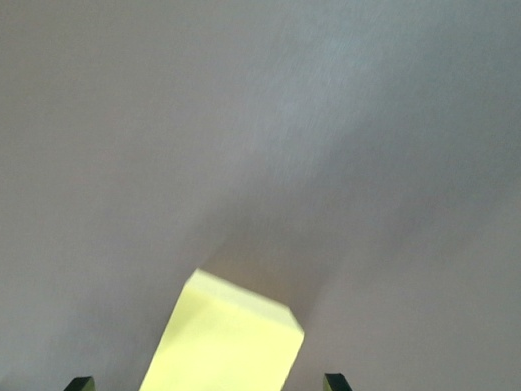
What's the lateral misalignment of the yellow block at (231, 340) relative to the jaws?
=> right: 0.9 cm
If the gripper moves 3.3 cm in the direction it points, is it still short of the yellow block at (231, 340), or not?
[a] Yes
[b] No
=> b
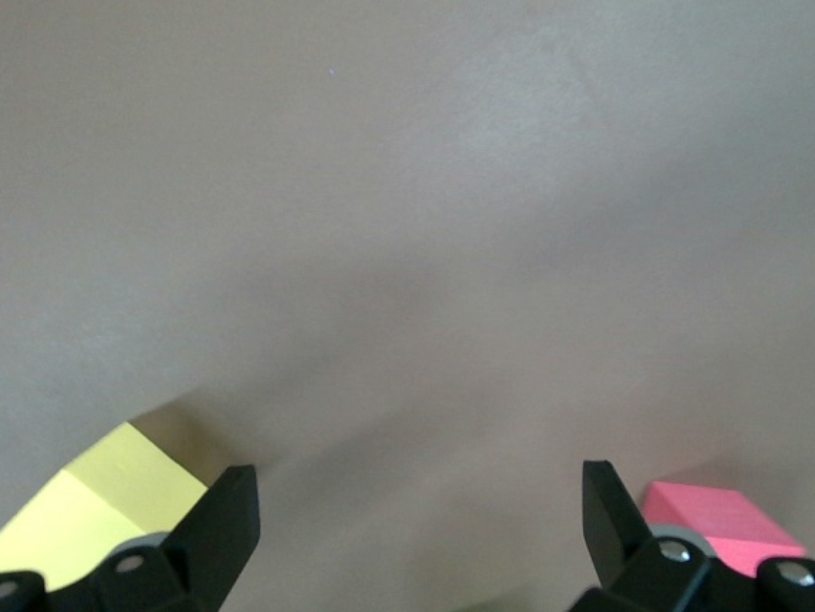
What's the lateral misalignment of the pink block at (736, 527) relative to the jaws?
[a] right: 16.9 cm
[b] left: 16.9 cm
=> a
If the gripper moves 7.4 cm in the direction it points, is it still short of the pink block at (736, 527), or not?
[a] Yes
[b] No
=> a
